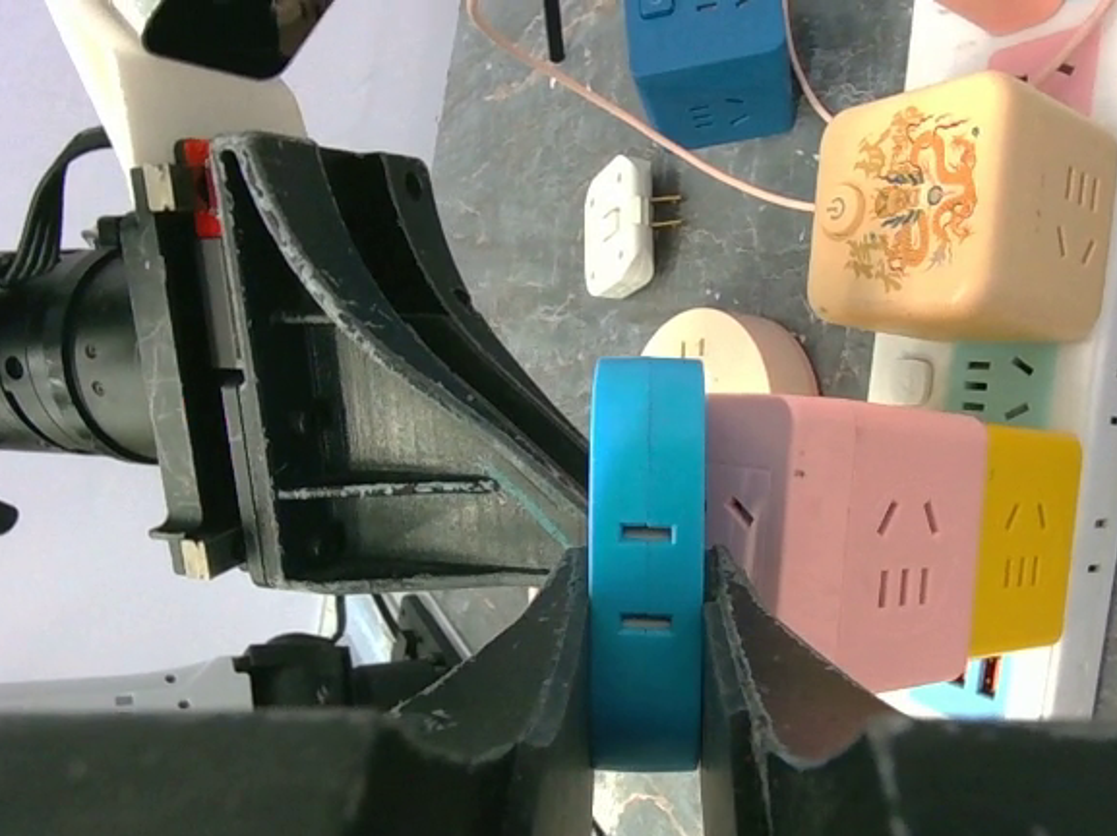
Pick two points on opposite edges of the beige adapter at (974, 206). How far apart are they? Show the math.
Physical span ≈ 7.5 cm
Endpoints: (818, 192), (1113, 220)
Span in pixels = sqrt((1113 - 818)^2 + (220 - 192)^2) = 296 px
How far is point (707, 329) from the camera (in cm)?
35.4
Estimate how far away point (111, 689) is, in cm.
45.4
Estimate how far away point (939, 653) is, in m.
0.191
